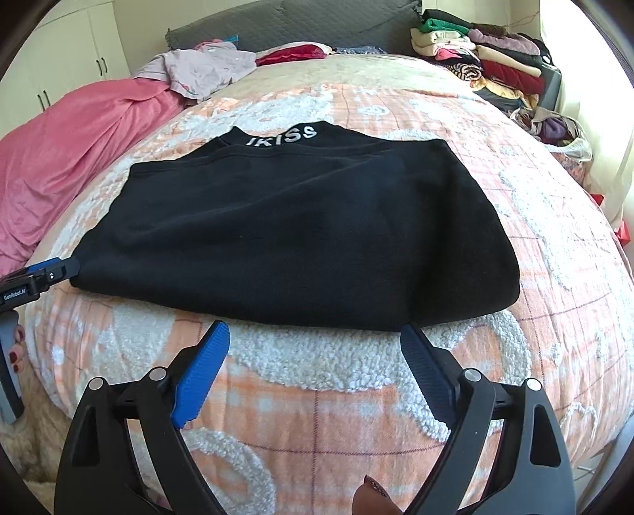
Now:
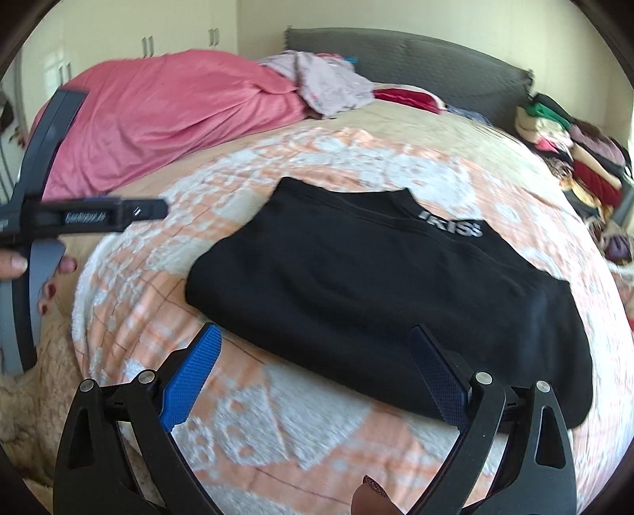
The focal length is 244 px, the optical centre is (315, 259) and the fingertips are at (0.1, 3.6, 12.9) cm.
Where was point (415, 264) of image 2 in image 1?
[220, 182]
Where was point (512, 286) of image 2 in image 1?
[338, 161]
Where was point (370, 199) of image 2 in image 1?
[202, 150]
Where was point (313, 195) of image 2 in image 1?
[150, 169]
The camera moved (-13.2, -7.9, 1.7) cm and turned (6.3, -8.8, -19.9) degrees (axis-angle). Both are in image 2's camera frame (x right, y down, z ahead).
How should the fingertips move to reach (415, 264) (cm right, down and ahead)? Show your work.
Match in image 1: (220, 182)
Lens distortion: too large to triangulate
Estimated depth ≈ 22.6 cm
Right of the camera ≈ 9.9 cm
Down from the camera ≈ 0.4 cm
From the fingertips = (right, down, depth) − fingertips = (9.9, 0.4, 22.6) − (0.1, 3.6, 12.9) = (9.8, -3.2, 9.7) cm
Between the fingers? no
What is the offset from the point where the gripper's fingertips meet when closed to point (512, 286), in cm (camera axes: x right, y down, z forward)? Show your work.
Match in image 1: (338, 161)
Lens distortion: too large to triangulate
Estimated depth ≈ 20.3 cm
Right of the camera ≈ 21.9 cm
Down from the camera ≈ 3.0 cm
From the fingertips = (right, down, depth) − fingertips = (21.9, 3.0, 20.3) − (0.1, 3.6, 12.9) = (21.8, -0.6, 7.4) cm
Between the fingers? no
